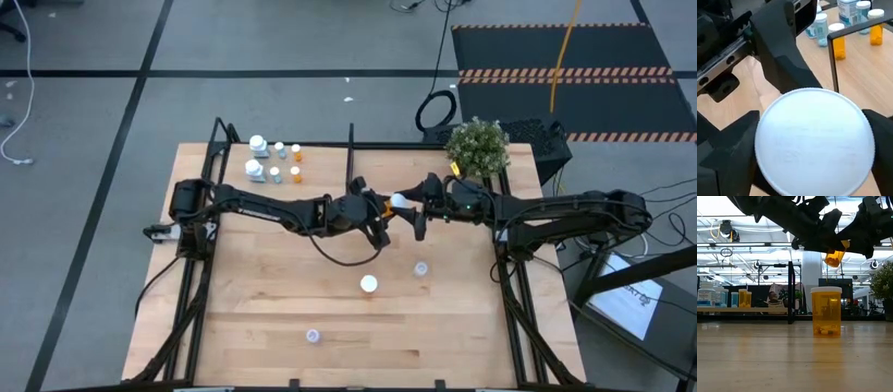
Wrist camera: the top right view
required jaw opening for the white cap at (x=769, y=155) (centimeters): 4.4
sensor-to-white cap at (x=769, y=155) distance (centimeters): 8.9
